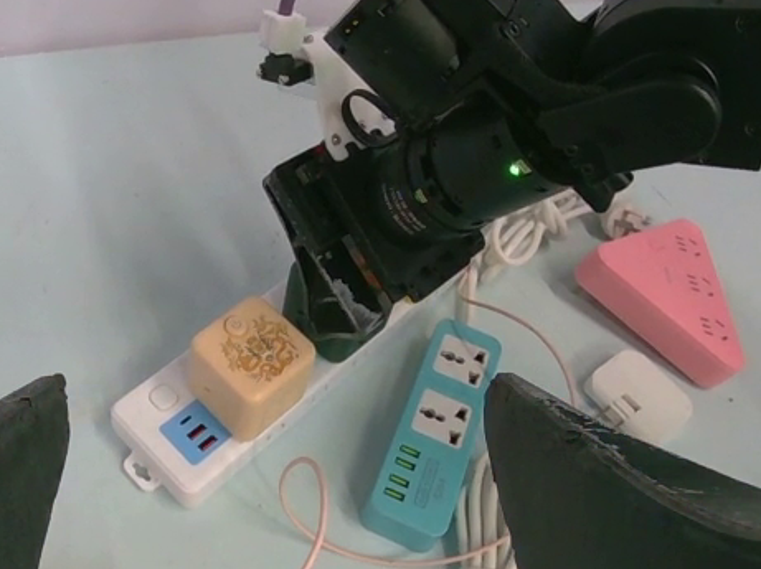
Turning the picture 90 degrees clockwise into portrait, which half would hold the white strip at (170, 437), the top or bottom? top
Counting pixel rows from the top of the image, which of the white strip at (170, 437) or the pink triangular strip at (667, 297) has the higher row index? the white strip
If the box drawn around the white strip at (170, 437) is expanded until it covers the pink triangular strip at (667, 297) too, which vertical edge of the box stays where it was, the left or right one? left
